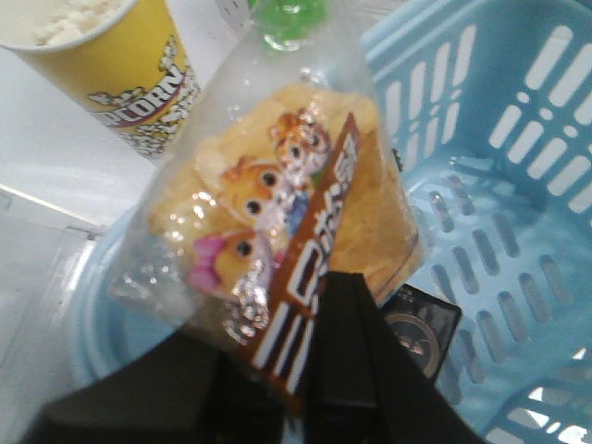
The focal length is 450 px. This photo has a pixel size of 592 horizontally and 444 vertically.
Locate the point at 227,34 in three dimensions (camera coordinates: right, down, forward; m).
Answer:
(-0.076, -0.181, 0.494)

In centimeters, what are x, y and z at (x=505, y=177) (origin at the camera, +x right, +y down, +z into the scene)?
(17.2, -2.0, 37.7)

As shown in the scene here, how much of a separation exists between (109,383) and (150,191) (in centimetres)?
4.0

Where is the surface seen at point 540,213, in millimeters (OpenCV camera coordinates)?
(194, 9, 364)

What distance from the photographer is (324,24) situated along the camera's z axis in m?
0.119

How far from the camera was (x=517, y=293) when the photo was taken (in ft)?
1.124

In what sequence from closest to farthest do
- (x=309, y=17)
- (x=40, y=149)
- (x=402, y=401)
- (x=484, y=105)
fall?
1. (x=402, y=401)
2. (x=309, y=17)
3. (x=484, y=105)
4. (x=40, y=149)

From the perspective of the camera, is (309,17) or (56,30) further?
(56,30)

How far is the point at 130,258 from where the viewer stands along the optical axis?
9.1cm

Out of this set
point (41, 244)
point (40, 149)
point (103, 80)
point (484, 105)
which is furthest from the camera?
point (40, 149)

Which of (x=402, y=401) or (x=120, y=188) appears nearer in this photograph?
(x=402, y=401)

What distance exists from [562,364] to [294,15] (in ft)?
1.058

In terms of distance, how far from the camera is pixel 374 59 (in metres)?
0.235

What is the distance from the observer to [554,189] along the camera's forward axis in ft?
1.126

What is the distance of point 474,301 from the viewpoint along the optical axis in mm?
345

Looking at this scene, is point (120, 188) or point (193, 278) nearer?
point (193, 278)

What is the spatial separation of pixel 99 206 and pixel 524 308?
1.237 feet

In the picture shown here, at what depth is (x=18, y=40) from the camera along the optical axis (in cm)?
28.7

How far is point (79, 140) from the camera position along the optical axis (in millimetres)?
470

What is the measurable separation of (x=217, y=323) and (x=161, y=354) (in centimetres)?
1.1

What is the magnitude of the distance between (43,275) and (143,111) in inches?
7.25

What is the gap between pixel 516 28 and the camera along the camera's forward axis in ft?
0.900

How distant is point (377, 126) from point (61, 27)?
9.96 inches
